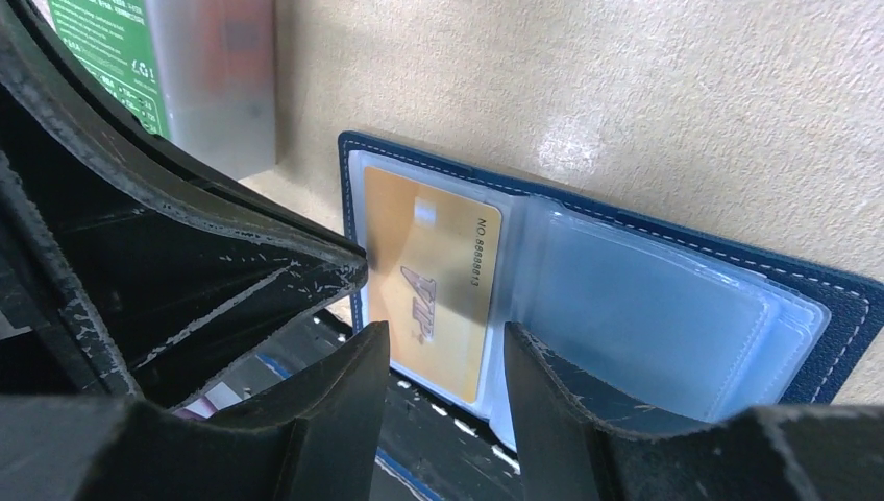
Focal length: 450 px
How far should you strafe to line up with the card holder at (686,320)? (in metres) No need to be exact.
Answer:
0.06 to the right
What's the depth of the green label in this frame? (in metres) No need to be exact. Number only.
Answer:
0.16
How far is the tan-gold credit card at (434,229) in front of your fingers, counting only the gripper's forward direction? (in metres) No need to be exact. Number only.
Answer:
0.03
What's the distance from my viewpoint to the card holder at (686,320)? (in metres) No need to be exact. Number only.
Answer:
0.11
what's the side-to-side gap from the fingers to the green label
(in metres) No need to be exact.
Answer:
0.12 to the left
